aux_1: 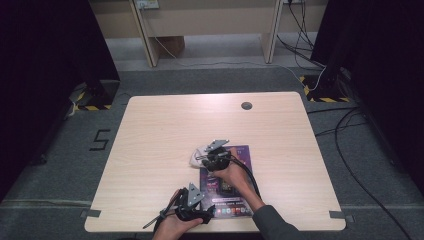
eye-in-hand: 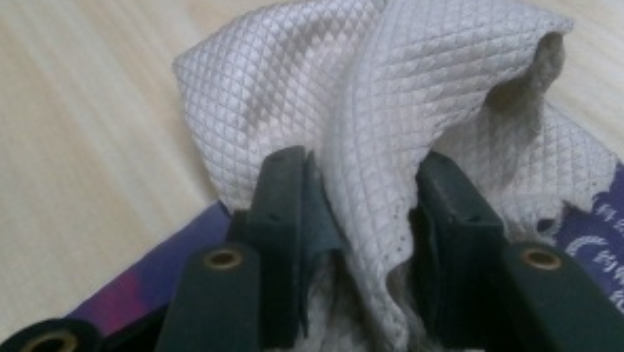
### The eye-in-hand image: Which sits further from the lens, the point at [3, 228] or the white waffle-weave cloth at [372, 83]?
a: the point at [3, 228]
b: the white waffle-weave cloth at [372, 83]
a

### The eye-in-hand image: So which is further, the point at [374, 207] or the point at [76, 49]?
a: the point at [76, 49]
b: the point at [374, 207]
a

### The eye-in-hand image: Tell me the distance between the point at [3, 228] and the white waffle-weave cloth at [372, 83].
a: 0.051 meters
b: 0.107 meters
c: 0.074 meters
b

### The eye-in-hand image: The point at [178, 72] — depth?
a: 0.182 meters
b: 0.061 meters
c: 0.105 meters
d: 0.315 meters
c

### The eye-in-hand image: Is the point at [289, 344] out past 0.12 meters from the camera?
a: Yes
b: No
b

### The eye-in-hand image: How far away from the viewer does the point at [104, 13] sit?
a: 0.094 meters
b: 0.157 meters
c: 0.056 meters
b

